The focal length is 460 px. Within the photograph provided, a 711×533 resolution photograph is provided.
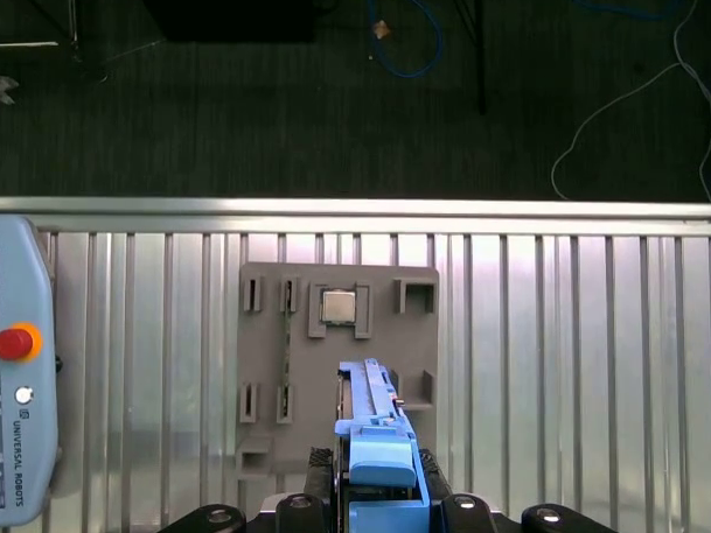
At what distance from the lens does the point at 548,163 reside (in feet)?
4.44

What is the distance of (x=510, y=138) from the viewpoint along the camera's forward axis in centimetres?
135.0

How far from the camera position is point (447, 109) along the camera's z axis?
134.2 cm

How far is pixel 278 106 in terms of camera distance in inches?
51.79

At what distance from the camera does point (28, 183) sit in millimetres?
1265

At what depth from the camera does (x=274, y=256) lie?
1.594 feet

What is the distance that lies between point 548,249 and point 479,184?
871 mm

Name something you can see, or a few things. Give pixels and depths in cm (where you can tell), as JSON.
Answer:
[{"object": "teach pendant", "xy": [12, 370], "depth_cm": 42.5}, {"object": "disk", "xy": [376, 446], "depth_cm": 11.9}, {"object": "grey stand", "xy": [339, 358]}]

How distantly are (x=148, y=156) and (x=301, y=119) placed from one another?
1.456 ft

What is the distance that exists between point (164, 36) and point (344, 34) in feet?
1.70

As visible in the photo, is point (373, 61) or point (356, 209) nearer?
point (356, 209)

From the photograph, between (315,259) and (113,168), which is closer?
(315,259)

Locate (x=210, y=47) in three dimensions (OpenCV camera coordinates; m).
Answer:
(-0.415, -0.629, 1.312)

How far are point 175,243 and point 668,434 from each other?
57.3 centimetres

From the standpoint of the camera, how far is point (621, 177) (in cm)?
136.7

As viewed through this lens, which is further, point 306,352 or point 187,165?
point 187,165

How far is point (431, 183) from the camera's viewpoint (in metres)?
1.33

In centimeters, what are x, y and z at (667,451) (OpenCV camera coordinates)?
(34.2, 20.4, 50.4)
